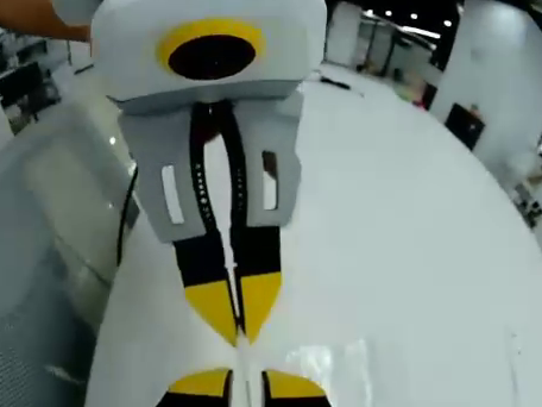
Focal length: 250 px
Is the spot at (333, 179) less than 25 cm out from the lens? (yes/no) no
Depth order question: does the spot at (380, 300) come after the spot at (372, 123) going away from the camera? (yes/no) no
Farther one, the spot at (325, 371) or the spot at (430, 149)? the spot at (430, 149)
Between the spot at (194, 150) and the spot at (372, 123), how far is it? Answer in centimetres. 73.9 cm
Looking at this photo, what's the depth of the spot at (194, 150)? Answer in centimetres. 10.9 cm
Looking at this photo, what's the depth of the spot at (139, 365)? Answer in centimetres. 15.8 cm
